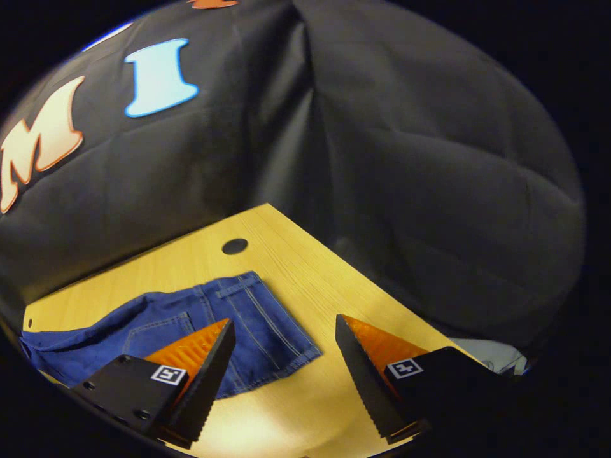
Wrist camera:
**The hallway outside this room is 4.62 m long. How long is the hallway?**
The hallway is 4.62 m long.

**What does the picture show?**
A gripper with two fingers is above folded blue jeans on a light wooden table, with a black cloth backdrop carrying big letters behind it.

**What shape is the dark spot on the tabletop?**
The dark spot on the tabletop is round.

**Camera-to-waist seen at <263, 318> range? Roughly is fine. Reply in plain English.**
The depth is 23cm.

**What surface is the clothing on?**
A light wooden table

